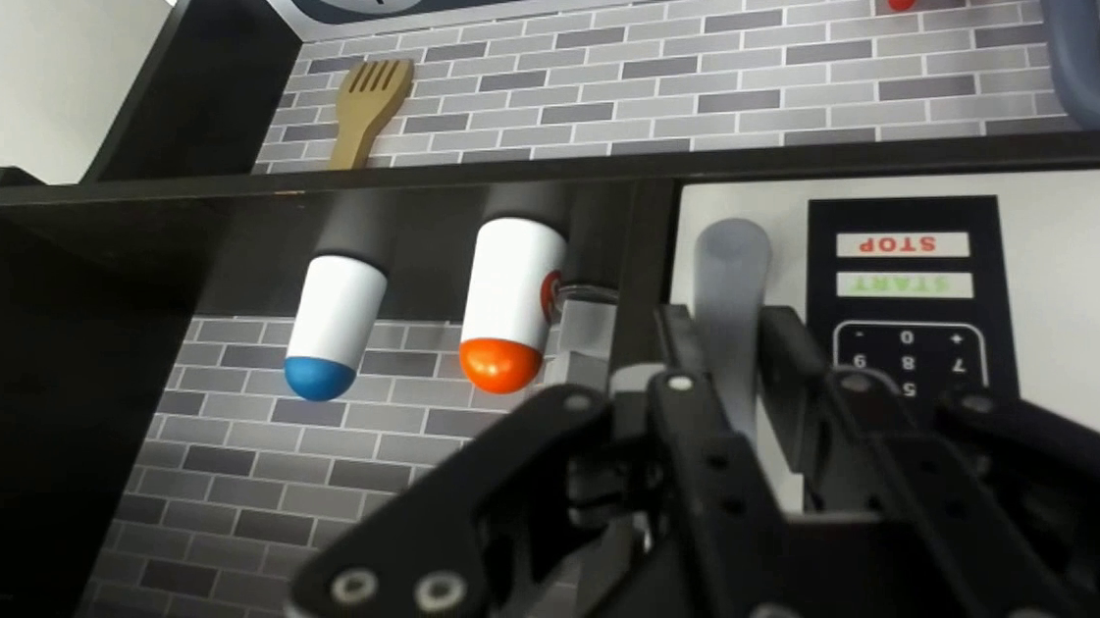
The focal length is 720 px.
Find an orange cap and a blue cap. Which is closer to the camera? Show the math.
Orange cap: pixel (497, 361), depth: about 23.4 cm
Blue cap: pixel (319, 379), depth: about 28.8 cm
Depths: 23.4 < 28.8
Closer: orange cap
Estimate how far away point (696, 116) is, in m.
0.375
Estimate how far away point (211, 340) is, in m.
0.402
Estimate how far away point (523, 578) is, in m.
0.104
